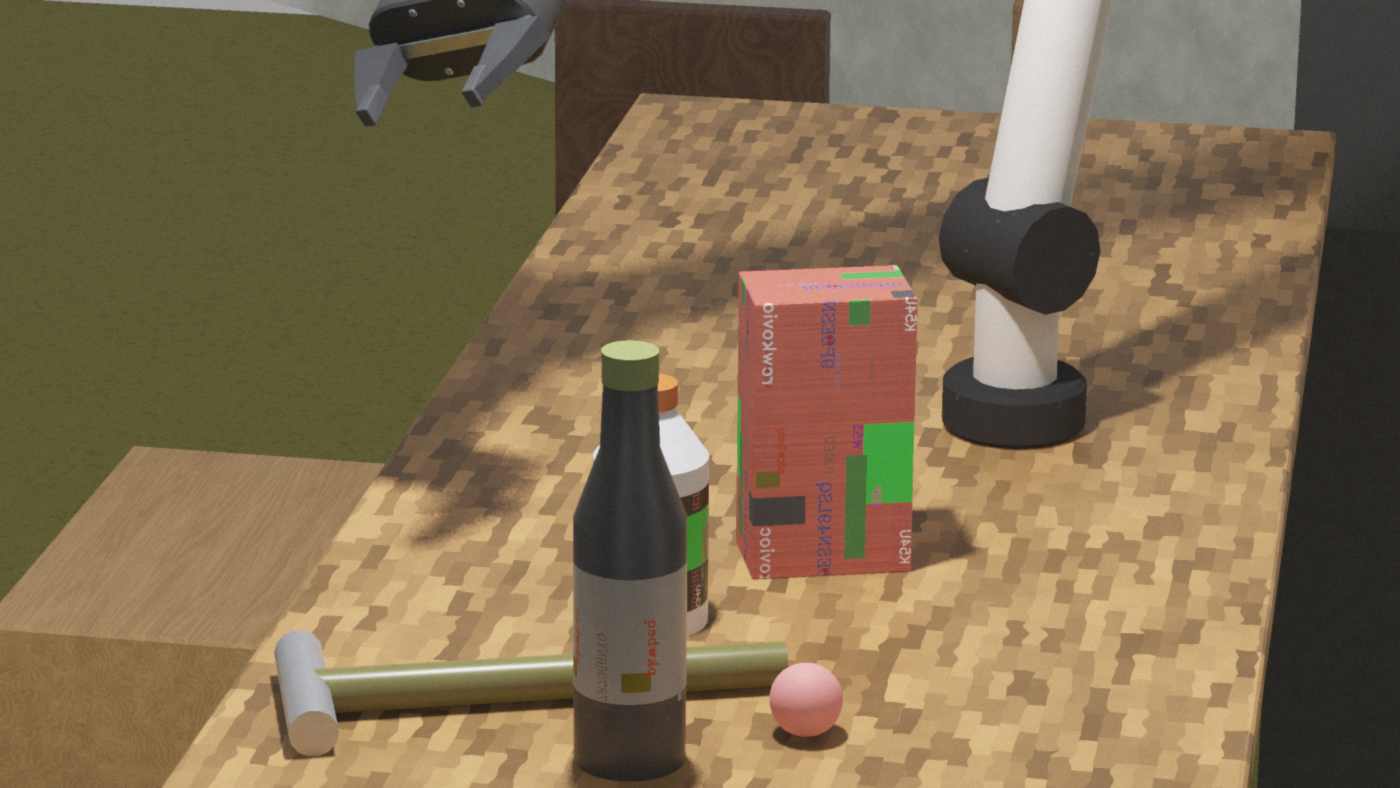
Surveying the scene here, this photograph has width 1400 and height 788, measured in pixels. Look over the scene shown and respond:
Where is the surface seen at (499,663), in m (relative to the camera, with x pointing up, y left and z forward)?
(-0.147, 0.110, 2.359)

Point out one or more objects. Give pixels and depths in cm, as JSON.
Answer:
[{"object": "bottle", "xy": [629, 586], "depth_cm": 223.9}, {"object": "box", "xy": [825, 421], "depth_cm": 251.2}]

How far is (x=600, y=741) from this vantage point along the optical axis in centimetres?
227.3

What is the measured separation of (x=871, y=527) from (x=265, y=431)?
9.265 ft

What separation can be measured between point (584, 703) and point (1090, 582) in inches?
15.64

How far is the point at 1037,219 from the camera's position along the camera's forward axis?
8.848ft

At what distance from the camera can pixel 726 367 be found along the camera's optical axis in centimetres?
288.9

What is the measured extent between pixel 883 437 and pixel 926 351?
1.337 feet

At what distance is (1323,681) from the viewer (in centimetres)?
376.2

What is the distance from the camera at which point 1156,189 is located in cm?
327.3

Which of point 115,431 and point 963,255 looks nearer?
point 963,255

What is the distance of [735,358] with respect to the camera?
2.906 metres

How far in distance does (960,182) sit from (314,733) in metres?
1.120

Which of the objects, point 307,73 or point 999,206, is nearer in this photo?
point 999,206

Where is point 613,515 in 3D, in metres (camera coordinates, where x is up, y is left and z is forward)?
(-0.063, 0.045, 2.231)

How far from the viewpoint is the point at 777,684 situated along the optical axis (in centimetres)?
232.0

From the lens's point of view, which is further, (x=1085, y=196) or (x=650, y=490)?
(x=1085, y=196)

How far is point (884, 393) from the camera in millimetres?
2512
